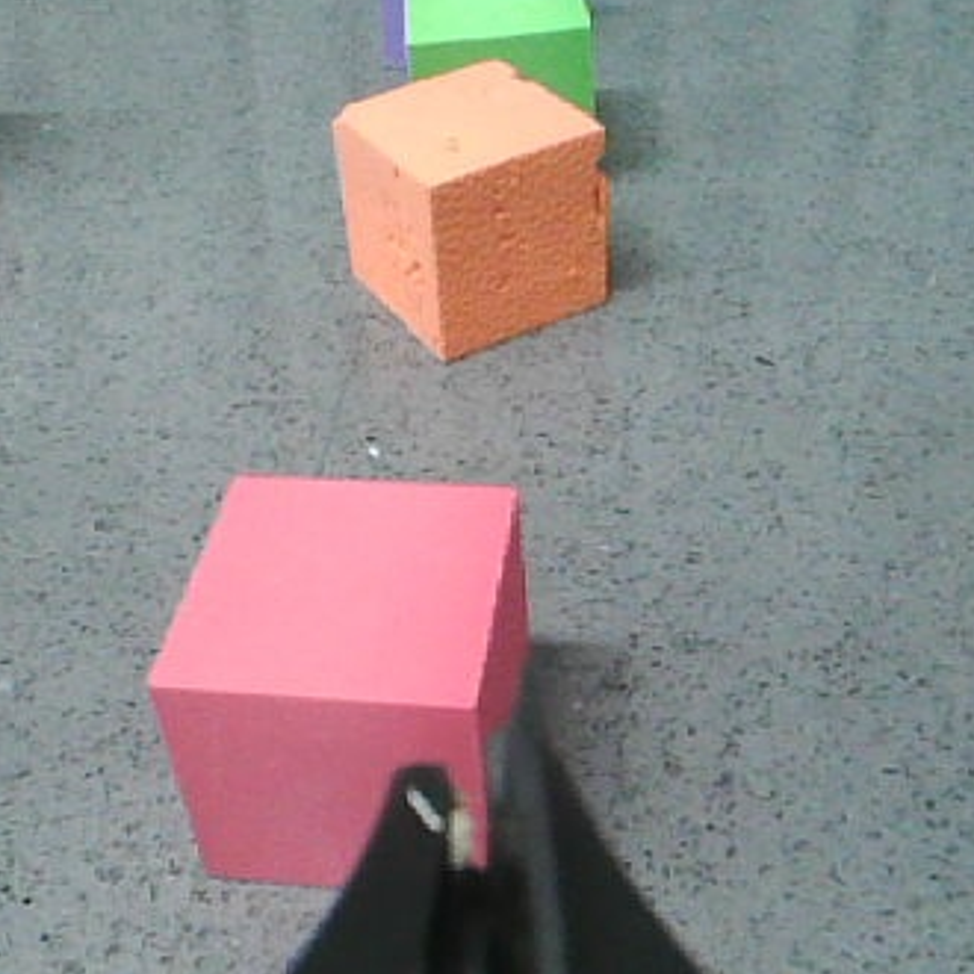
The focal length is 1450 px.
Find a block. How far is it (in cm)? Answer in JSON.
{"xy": [349, 639], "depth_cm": 27.2}
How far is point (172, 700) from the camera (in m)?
0.269
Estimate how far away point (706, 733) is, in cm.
32.4
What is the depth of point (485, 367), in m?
0.438
